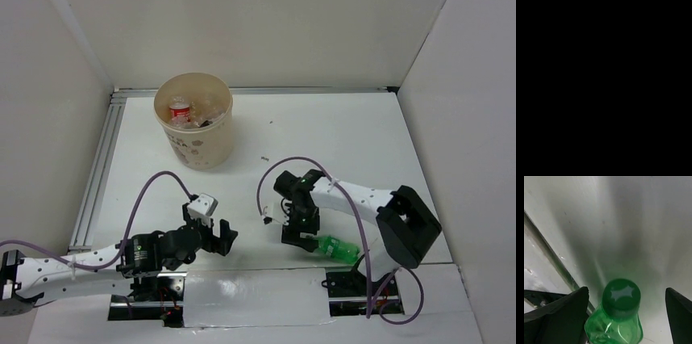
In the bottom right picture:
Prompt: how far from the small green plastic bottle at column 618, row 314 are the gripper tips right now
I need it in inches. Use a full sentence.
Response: The Euclidean distance from the gripper fingertips to the small green plastic bottle at column 618, row 314 is 1.2 inches.

